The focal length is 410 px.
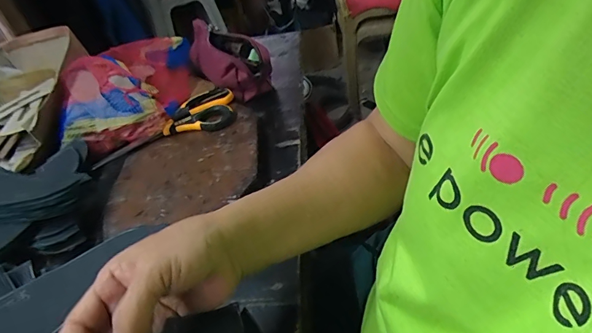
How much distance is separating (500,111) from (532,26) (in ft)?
0.131

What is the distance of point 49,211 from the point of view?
43.8 cm

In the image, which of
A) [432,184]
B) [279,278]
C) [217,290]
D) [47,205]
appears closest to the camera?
[432,184]

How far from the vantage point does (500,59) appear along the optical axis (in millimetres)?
198

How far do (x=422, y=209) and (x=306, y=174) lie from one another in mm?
137

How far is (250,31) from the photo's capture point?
78.50 inches

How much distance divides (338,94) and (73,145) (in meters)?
1.451

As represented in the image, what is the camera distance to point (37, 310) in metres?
0.354

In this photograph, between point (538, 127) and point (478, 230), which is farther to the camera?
point (478, 230)

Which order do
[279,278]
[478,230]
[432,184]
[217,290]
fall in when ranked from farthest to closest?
[279,278]
[217,290]
[432,184]
[478,230]

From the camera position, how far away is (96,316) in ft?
0.864

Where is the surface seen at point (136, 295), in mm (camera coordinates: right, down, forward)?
(-97, 78, 247)

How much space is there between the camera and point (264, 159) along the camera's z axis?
19.82 inches

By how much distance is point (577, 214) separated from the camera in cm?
17.8

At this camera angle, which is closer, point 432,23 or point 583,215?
point 583,215

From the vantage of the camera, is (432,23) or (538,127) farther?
(432,23)

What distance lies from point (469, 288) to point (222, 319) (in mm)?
170

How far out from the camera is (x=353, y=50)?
138.1cm

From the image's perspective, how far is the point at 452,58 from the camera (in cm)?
22.7

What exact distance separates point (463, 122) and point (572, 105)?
59 mm

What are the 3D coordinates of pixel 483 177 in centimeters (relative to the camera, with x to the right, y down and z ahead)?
(9.3, 0.6, 20.3)

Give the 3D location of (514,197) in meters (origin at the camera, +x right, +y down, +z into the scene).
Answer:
(0.105, 0.015, 0.196)

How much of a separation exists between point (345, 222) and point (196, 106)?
30.7cm
